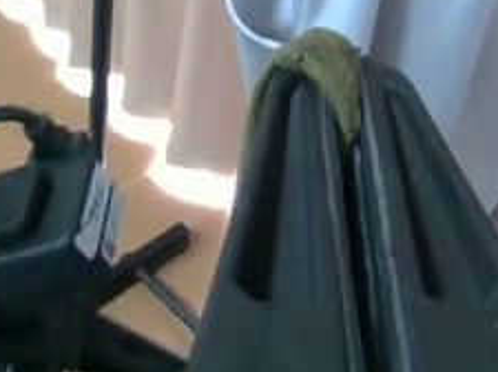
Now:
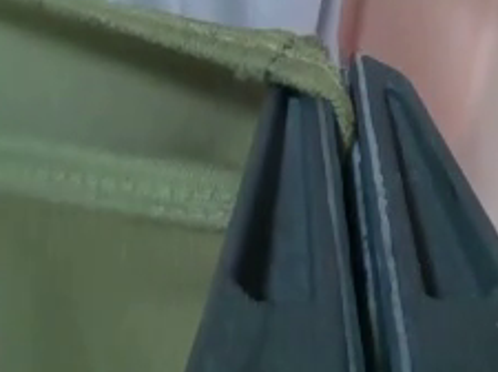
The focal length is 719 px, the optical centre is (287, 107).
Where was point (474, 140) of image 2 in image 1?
out of view
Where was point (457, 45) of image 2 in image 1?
out of view
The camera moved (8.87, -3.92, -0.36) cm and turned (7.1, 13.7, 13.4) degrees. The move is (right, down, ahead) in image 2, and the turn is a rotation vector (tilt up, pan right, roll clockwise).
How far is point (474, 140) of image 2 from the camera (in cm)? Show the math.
Match in image 1: out of view, so can't triangulate
Depth ≈ 69.4 cm
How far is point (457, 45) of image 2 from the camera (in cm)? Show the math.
Match in image 1: out of view, so can't triangulate
Depth ≈ 66.3 cm
